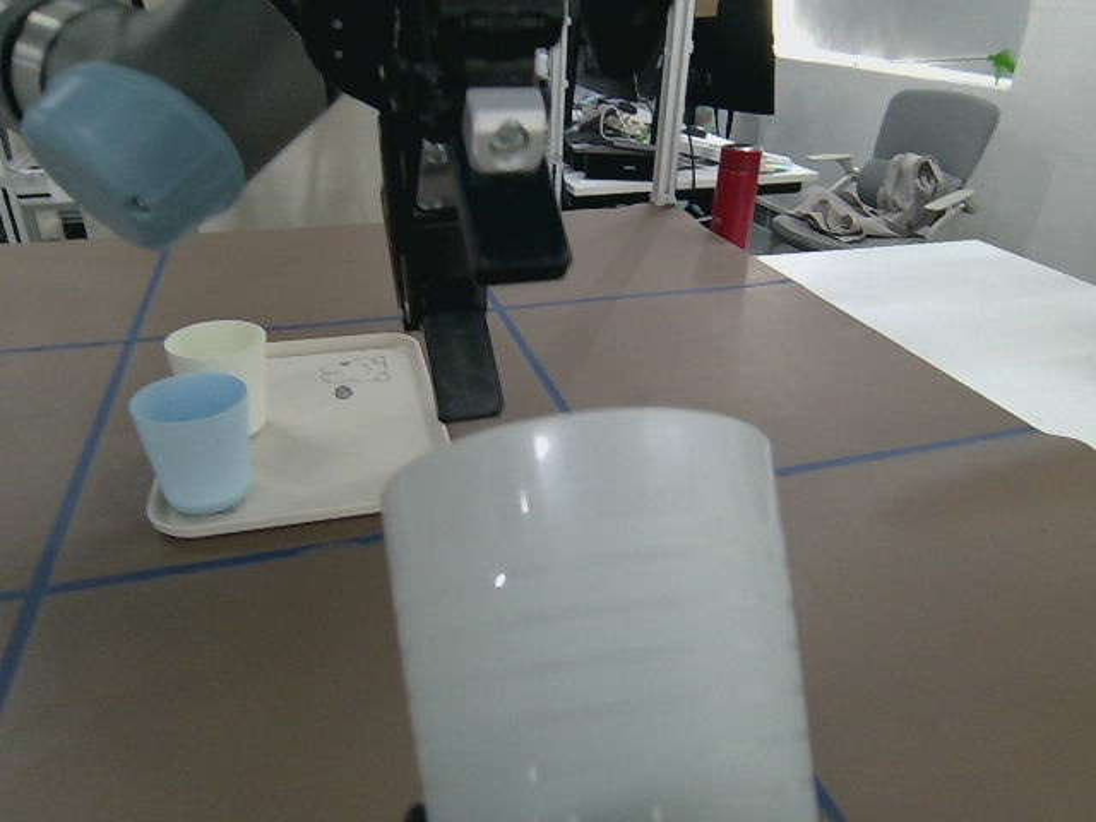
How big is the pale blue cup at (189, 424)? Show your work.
Real size ≈ 10.1 cm
Endpoints: (185, 376), (198, 514)
Size in pixels = sqrt((198 - 185)^2 + (514 - 376)^2) = 139 px
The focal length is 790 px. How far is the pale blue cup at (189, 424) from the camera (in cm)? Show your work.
Depth = focal length * real size / size in pixels = 790 * 10.1 / 139 = 57.4 cm
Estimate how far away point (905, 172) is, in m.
2.771
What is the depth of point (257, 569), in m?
0.525
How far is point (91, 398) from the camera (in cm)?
72.8
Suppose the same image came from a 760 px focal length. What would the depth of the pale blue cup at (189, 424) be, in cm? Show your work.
Depth = focal length * real size / size in pixels = 760 * 10.1 / 139 = 55.2 cm
